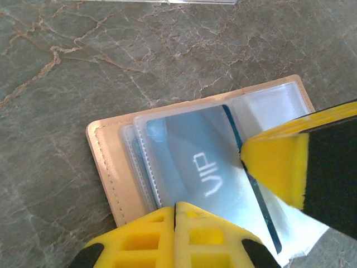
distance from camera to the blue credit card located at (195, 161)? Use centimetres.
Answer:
approximately 11.4 cm
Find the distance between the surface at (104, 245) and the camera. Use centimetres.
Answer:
approximately 6.2 cm
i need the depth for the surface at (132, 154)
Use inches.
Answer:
approximately 4.1 in
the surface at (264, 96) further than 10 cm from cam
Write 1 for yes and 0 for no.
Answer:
1
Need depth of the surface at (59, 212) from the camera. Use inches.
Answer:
approximately 3.5 in
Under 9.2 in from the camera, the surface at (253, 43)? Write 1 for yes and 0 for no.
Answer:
1
